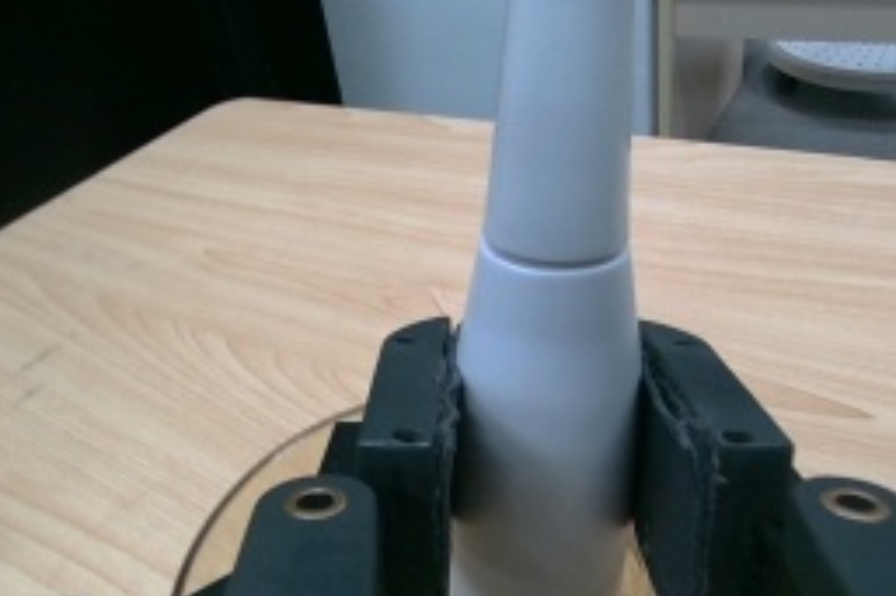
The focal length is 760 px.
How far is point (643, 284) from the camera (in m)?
0.33
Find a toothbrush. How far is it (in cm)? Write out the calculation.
Location: (545, 388)
Endpoints: (462, 331), (636, 337)
Span in pixels = sqrt((636 - 462)^2 + (337 - 331)^2) = 174 px
Actual span ≈ 2.0 cm
Distance from the camera = focal length * actual span / span in pixels = 760 * 2.0 / 174 = 8.7 cm
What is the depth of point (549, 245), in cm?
8.2
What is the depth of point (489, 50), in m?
1.45
